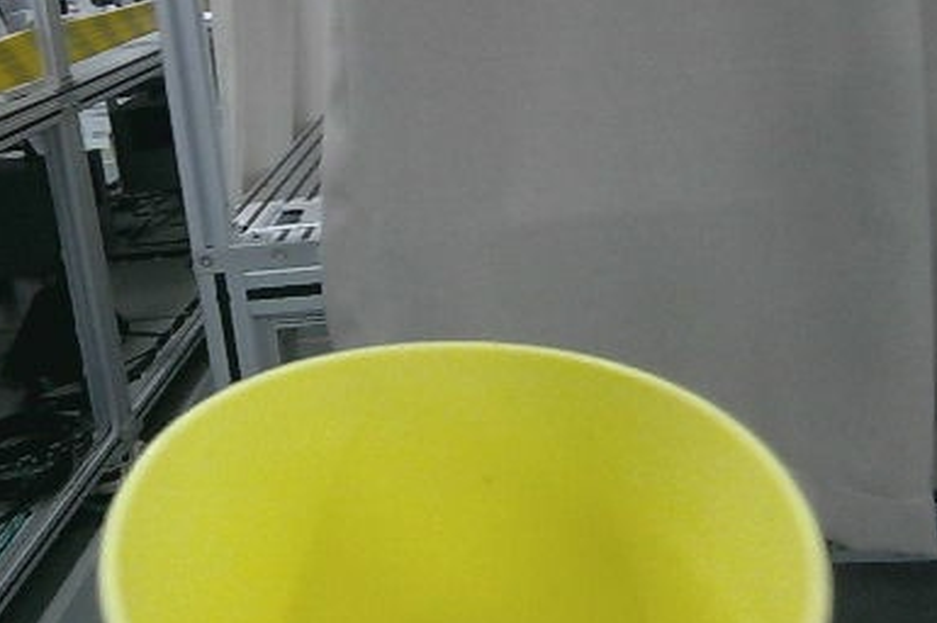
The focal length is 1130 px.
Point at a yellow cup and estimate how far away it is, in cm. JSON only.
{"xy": [329, 575], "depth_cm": 15.2}
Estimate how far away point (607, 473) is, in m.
0.14
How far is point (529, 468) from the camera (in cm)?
15.1
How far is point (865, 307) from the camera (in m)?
0.77
